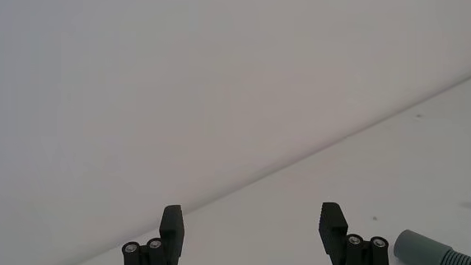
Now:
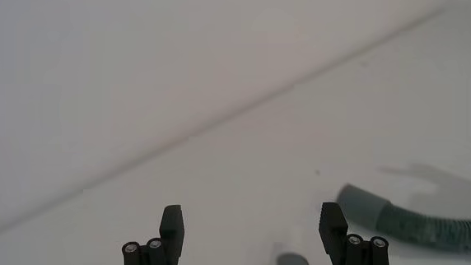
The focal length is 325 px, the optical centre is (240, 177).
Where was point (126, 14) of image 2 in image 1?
[201, 79]
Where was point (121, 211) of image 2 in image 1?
[189, 249]
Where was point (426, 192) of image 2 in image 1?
out of view
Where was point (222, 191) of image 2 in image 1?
[281, 234]
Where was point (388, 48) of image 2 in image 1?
[444, 99]
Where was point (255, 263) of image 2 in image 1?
out of view
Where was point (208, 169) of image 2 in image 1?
[268, 213]
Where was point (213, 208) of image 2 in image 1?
[273, 249]
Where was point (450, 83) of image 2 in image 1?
out of view
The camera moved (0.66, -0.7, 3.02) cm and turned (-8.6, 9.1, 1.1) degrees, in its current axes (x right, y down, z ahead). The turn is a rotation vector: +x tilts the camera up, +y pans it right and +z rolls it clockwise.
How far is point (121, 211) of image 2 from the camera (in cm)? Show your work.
Match in image 1: (189, 249)
Lens distortion: small
Without the rotation = (189, 249) rotated by (8.6, -9.1, -1.1) degrees = (137, 202)
Shift in x = 137 - 121 = 16 px
Pixels from centre = 137 - 240 = -103 px
Depth = (focal length * move right - pixels from centre * move ahead) / shift = (325 * 0.66 - (-103) * 3.02) / 16 = (214.5 - (-311.06)) / 16 = 525.56 / 16 = 32.8 cm
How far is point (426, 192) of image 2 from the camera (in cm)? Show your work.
Match in image 1: out of view, so can't triangulate
Depth ~ 33.5 cm
